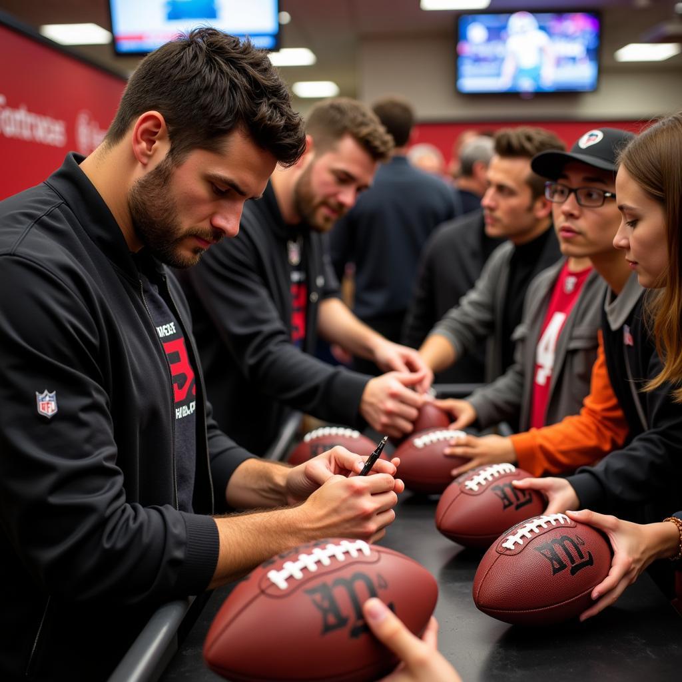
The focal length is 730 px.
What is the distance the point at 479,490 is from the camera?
5.36ft

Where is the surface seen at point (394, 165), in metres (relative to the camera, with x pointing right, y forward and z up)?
(0.33, 4.46, 1.07)

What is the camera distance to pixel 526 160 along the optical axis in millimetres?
2885

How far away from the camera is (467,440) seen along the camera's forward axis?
1954mm

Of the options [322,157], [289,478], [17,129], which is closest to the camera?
[289,478]

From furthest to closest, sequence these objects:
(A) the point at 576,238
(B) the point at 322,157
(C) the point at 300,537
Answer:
(B) the point at 322,157
(A) the point at 576,238
(C) the point at 300,537

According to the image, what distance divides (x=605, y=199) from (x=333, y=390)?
0.94m

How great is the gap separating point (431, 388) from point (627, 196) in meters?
1.17

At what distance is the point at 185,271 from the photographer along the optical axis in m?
2.38

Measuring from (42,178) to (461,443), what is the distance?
7.75ft

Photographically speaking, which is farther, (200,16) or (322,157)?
(200,16)

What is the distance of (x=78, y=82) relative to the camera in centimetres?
378

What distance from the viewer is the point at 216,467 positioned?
1.77 meters

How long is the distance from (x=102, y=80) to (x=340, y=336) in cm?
226

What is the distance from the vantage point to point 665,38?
5.63m

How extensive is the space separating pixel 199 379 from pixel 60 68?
8.39 feet

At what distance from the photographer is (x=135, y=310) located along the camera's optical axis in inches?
54.6

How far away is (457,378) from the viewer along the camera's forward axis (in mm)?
3814

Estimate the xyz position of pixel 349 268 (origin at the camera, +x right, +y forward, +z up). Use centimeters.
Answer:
(8, 623, 61)

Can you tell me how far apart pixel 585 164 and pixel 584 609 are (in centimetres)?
121

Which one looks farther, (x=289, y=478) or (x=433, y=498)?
(x=433, y=498)

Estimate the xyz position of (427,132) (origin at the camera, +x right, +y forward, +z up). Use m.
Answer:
(1.17, 9.97, 2.83)
